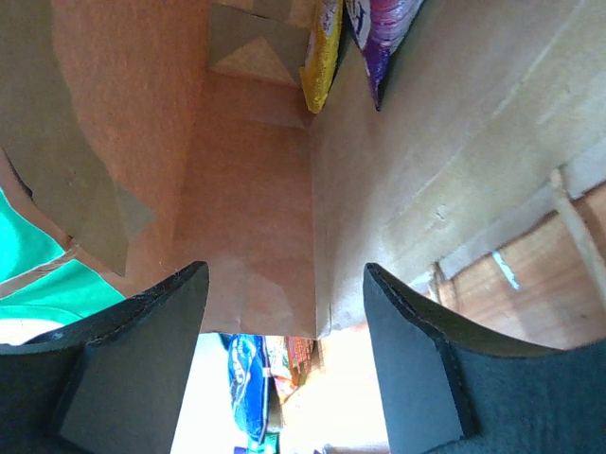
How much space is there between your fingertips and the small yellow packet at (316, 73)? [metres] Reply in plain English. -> The gap from the gripper tips to the small yellow packet at (316, 73) is around 0.230m.
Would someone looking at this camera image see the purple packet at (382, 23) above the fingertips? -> Yes.
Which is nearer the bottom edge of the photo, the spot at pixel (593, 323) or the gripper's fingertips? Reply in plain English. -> The spot at pixel (593, 323) is closer to the bottom edge than the gripper's fingertips.
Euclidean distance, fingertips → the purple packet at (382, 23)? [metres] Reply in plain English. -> The straight-line distance between the gripper tips and the purple packet at (382, 23) is 0.153m.
